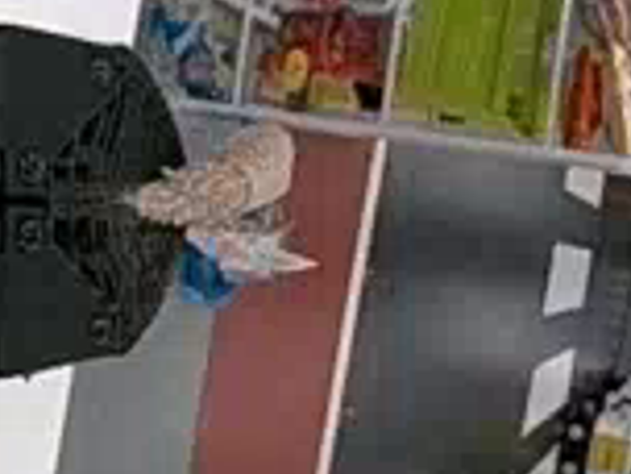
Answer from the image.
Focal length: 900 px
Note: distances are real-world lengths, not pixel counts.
Operator: What's the spatial distance between pixel column 450, row 280 and pixel column 525, row 189? Tell me briefly.
Robot: Around 1.42 m, point to point.
Operator: What's the range from the camera to pixel column 450, row 280? Tell me briefly.
Robot: Looks like 4.29 m.
Operator: Distance of pixel column 558, row 422 from the lens? Tell me briefly.
Robot: Close to 8.17 m.
Operator: i need the depth for pixel column 209, row 110
Tell me briefly.
Robot: It's roughly 1.61 m from the lens.
Operator: So how far away from us is pixel column 454, row 309 in this picture? Tell me briefly.
Robot: Approximately 4.42 m.
Operator: Are the camera and pixel column 325, row 334 more than 1 m apart?
Robot: yes
